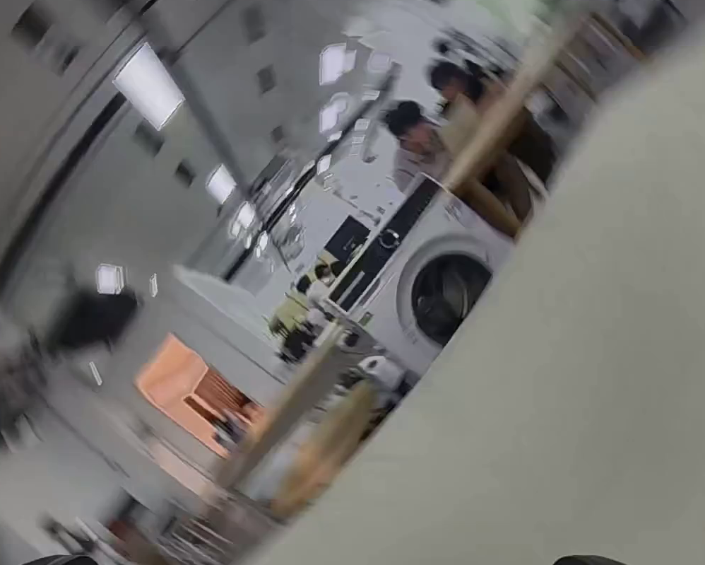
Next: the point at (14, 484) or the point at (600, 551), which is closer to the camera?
The point at (600, 551).
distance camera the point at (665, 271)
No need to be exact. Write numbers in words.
Forty centimetres.
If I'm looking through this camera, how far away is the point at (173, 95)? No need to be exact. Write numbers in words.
Three hundred eighty-five centimetres.
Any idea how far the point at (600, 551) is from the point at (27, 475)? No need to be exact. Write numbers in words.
Six hundred one centimetres.
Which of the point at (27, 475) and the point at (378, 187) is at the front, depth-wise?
The point at (27, 475).
